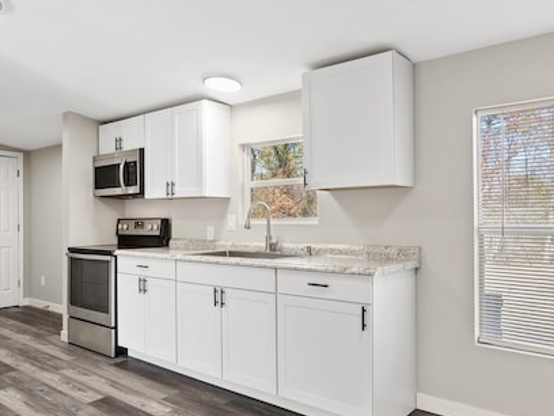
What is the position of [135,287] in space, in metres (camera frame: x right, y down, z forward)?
(-1.19, 0.66, 3.59)

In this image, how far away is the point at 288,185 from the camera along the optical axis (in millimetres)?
3544

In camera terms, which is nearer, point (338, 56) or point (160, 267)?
point (338, 56)

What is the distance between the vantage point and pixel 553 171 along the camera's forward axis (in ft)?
8.22

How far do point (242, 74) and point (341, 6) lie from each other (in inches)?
40.3

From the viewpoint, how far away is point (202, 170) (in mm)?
3632

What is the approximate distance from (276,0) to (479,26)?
1.08 m

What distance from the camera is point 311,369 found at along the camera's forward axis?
2.57 meters

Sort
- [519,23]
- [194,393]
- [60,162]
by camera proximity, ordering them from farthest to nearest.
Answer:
[60,162]
[194,393]
[519,23]

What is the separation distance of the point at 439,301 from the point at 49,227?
488 centimetres

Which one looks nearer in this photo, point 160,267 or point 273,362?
point 273,362

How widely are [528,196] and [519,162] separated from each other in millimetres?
194

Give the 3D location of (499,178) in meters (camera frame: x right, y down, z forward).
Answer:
(1.24, -0.16, 2.67)

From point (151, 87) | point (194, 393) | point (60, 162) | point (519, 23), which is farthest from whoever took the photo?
point (60, 162)

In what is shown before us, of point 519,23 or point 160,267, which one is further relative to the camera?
point 160,267

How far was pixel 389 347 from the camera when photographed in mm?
2529

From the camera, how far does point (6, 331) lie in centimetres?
448

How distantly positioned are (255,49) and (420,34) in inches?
38.2

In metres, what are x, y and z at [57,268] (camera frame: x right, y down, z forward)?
(-2.84, 0.78, 5.48)

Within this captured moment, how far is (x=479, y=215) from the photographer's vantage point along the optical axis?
2.71 m

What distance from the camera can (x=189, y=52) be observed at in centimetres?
298

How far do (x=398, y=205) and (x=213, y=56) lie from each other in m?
1.58

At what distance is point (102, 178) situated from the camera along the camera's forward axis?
14.5ft
